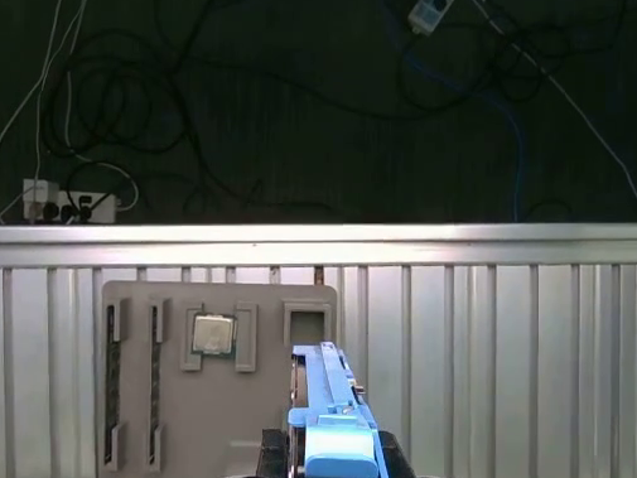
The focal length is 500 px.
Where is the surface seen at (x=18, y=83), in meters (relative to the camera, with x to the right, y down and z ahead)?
(-0.774, -0.401, 1.268)

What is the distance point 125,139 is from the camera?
1.276 metres

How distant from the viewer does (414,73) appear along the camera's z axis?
1.324 meters

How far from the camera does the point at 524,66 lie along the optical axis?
1343 millimetres

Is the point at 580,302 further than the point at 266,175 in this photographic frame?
No

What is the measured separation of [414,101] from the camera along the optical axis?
132.4 centimetres

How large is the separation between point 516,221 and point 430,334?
986 mm

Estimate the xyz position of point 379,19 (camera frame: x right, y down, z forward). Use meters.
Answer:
(0.157, -0.569, 1.318)

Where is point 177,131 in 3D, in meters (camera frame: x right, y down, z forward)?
(-0.364, -0.275, 1.283)

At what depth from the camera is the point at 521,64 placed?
1343 mm

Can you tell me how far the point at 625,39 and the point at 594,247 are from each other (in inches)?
46.56

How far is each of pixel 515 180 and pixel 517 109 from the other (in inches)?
7.46

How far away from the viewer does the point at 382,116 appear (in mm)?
1317

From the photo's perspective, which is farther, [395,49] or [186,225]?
[395,49]

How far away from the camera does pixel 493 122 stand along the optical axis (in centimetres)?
133.8

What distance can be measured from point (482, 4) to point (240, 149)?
0.739m

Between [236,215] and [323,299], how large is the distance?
878 millimetres

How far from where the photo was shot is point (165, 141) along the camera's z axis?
4.202ft

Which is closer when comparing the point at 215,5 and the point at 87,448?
the point at 87,448

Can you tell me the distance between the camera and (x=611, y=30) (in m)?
1.361

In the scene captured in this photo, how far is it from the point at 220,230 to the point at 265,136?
2.908ft
